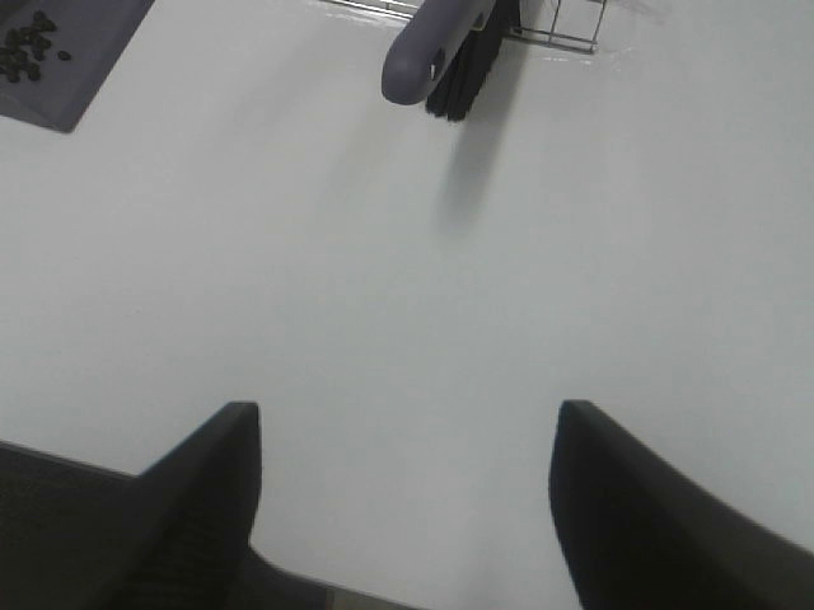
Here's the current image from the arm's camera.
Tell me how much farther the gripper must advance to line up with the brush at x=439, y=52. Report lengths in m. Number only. 0.250
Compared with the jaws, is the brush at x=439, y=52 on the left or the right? right
